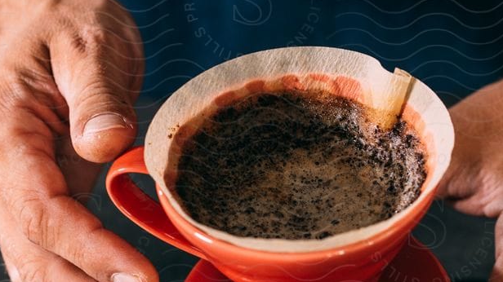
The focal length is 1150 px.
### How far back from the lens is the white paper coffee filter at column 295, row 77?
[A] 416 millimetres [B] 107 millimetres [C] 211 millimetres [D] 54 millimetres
[A] 416 millimetres

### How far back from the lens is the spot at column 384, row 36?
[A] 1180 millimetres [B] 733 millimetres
[B] 733 millimetres

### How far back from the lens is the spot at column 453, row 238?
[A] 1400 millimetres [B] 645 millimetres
[B] 645 millimetres

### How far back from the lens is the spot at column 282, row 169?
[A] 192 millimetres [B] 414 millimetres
[B] 414 millimetres

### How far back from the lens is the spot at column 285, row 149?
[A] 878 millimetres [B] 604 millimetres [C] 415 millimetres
[C] 415 millimetres

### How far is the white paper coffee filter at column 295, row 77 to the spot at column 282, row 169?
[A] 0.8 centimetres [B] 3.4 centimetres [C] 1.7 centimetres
[B] 3.4 centimetres

